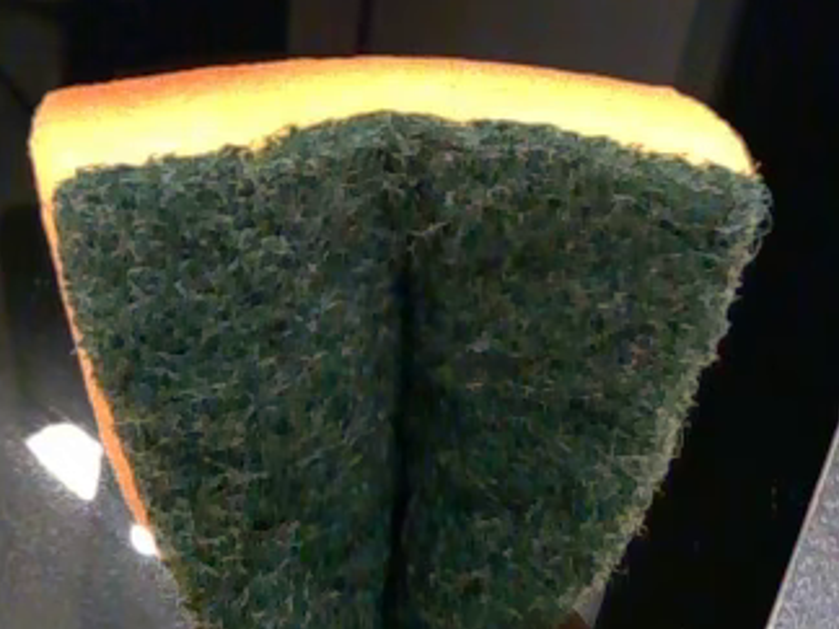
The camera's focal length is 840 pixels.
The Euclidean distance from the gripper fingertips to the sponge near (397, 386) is 3.7 cm.
